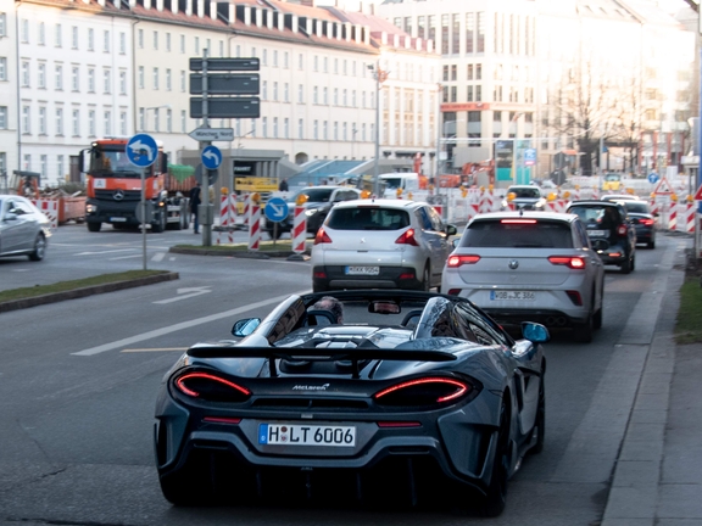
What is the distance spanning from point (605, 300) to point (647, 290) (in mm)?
2352

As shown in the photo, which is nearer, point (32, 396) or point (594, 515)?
point (594, 515)

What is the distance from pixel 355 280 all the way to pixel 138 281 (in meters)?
4.60

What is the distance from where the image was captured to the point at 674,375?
11353mm

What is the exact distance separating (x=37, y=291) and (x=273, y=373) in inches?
563

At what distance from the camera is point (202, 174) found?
33802mm

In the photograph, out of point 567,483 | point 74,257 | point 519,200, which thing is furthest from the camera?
point 519,200

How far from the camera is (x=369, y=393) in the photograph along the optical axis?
5.90 m

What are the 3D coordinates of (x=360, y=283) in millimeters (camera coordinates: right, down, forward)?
(144, 317, 20347)

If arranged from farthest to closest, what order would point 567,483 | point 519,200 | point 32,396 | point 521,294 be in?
point 519,200
point 521,294
point 32,396
point 567,483

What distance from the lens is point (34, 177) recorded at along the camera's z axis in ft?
208

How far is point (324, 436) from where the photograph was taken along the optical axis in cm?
588

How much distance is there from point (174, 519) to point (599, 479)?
2492mm

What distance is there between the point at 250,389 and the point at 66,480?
1.80 m

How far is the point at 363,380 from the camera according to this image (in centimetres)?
595

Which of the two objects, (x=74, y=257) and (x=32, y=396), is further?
(x=74, y=257)

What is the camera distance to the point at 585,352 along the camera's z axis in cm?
1385

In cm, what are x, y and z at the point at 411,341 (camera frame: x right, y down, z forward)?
(31, 40, 654)

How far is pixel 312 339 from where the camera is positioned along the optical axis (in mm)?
6639

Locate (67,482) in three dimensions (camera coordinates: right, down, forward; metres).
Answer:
(-1.58, 1.23, 7.19)

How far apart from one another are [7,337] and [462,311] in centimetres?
892

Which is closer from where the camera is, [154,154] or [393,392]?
[393,392]

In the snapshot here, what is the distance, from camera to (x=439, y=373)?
19.8 ft
